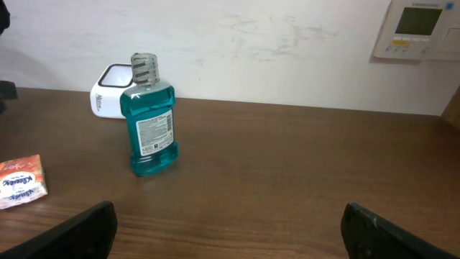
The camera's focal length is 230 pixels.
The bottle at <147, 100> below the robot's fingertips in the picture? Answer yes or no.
No.
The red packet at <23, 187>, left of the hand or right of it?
Left.
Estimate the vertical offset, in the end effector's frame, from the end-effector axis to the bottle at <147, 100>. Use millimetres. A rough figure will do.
22 mm down.
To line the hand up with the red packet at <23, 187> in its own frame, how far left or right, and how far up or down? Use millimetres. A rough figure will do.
255 mm left, then 115 mm down.
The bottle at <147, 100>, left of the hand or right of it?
Left.
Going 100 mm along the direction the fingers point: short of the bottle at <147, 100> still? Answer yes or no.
Yes.
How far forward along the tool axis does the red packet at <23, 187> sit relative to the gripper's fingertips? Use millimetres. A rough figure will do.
About 157 mm.
